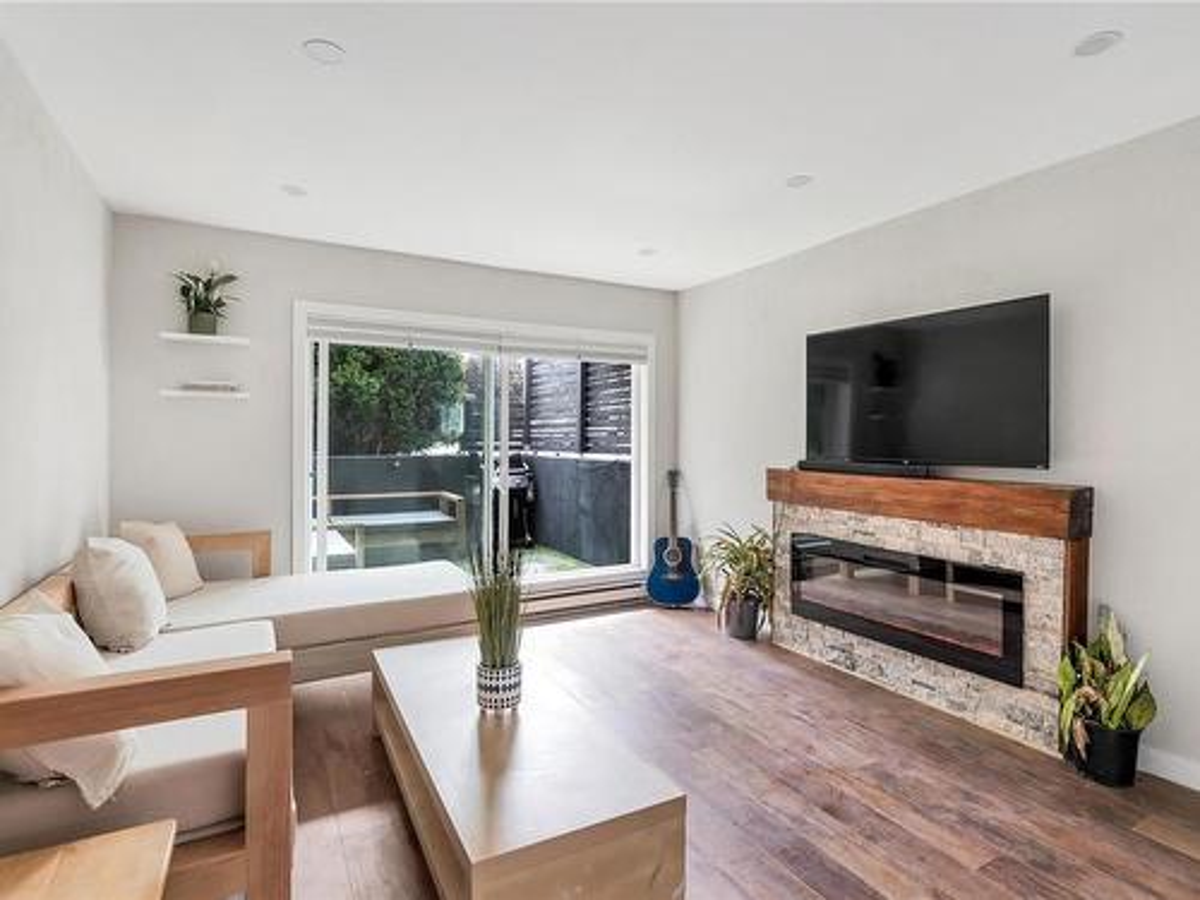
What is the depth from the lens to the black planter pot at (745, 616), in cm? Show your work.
Edges: (744, 597), (744, 641)
Physical span across the line of sight ≈ 27.2 cm
Span in pixels = 641 - 597 = 44 px
Focal length ≈ 640 px
Distance = focal length · physical span / span in pixels = 640 · 27.2 / 44 = 395.6 cm
